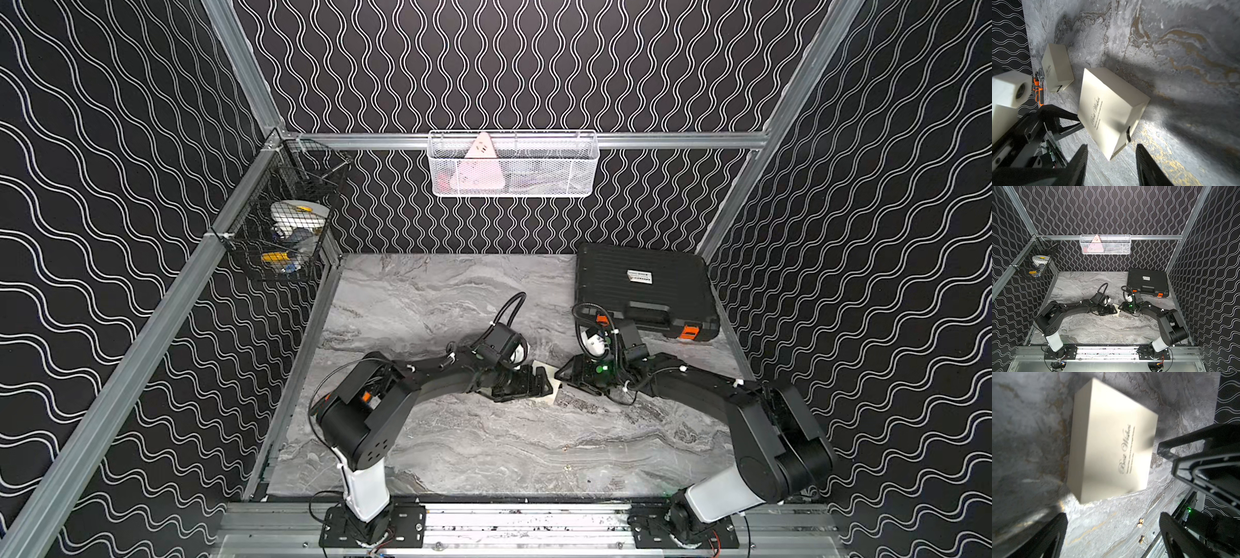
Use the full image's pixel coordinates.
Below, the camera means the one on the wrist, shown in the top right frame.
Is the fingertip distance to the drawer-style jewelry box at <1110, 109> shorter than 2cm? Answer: no
